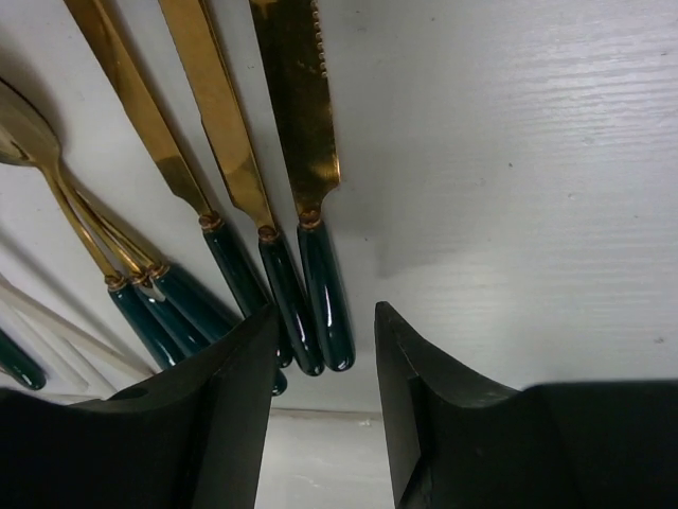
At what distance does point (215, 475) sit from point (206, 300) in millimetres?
118

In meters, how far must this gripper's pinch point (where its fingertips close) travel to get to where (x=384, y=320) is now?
0.033

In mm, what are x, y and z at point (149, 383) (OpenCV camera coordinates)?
(-37, 24, 81)

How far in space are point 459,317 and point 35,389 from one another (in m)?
0.284

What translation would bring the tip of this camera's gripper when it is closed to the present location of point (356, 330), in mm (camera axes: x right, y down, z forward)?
(12, 12, 33)

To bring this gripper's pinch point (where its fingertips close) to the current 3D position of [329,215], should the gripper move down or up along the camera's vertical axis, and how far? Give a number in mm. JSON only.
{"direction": "up", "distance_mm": 33}

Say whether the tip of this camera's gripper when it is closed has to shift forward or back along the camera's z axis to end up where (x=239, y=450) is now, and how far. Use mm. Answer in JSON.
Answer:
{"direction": "back", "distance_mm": 60}

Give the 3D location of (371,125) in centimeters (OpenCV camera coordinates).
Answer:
(0.8, -3.7, 11.6)

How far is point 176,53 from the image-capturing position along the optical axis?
11.1cm

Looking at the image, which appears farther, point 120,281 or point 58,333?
point 58,333

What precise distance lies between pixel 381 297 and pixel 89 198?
116mm

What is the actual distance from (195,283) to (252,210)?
2.21 inches

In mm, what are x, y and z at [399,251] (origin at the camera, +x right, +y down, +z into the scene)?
(21, -2, 148)

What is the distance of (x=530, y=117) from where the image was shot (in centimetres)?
10.8

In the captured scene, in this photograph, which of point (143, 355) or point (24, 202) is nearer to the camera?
point (24, 202)

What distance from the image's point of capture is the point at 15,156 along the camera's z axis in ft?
0.447

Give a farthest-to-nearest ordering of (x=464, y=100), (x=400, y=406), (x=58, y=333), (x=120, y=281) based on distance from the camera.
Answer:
(x=58, y=333) > (x=120, y=281) > (x=464, y=100) > (x=400, y=406)

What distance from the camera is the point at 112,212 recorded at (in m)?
0.158

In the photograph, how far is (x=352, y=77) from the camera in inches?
4.25

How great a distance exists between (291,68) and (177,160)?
0.050 meters

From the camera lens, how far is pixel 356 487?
1.038ft

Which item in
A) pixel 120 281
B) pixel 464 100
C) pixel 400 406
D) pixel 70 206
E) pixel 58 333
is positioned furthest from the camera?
pixel 58 333

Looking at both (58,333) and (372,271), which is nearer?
(372,271)

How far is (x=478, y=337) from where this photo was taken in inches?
6.84

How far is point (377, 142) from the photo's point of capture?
120 millimetres

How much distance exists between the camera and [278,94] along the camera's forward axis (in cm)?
11.5

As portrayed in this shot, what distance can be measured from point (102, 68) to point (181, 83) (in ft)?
0.076
